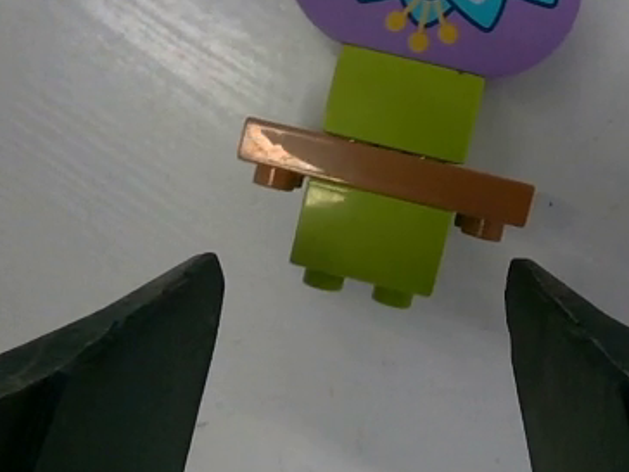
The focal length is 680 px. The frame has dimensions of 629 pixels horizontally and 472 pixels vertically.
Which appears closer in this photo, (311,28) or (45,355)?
(45,355)

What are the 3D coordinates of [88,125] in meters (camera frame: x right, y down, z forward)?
(-0.063, -0.032, 0.197)

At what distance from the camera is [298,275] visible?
0.671 feet

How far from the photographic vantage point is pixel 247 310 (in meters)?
0.21

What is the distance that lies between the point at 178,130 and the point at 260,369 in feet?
0.26

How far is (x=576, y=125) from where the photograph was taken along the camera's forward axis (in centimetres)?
17.3

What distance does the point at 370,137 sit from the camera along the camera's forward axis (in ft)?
0.45

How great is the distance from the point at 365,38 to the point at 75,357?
0.08 meters

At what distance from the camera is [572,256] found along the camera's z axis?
188 mm

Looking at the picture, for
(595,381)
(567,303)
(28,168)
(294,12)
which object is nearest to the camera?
(595,381)

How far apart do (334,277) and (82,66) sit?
0.10 metres

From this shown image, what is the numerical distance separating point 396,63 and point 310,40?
0.166 ft

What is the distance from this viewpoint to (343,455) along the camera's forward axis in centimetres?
22.7

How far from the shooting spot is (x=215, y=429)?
0.23 m

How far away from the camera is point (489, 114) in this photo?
0.18 meters

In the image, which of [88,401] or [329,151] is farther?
[329,151]

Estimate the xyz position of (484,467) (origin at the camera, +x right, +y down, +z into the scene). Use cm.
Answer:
(5.5, 7.5, 22.0)

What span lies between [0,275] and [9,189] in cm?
3.0

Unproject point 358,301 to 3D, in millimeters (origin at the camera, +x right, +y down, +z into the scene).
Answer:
(13, 19, 204)

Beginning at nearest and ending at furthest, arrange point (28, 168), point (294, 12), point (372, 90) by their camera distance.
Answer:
1. point (372, 90)
2. point (294, 12)
3. point (28, 168)

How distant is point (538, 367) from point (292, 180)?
0.06 m

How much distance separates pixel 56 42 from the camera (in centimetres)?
19.0

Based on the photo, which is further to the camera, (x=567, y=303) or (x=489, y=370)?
(x=489, y=370)
